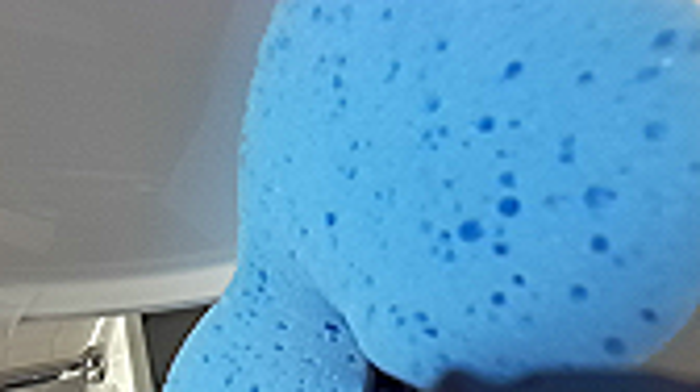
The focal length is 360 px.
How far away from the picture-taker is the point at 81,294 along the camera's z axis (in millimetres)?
169

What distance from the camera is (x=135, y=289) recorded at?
17.4cm
